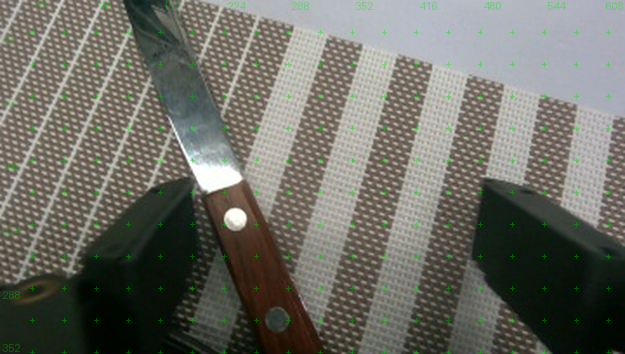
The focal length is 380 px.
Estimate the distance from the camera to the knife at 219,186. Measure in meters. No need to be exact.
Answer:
0.10
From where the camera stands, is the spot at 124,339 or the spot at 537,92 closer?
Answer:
spot at 124,339
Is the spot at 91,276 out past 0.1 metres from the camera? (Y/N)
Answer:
N
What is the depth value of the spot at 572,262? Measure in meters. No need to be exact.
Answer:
0.06
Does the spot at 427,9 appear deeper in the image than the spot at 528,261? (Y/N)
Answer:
Y
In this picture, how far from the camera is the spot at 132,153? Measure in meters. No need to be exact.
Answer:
0.11
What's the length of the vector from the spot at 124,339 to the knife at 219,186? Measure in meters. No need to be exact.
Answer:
0.05
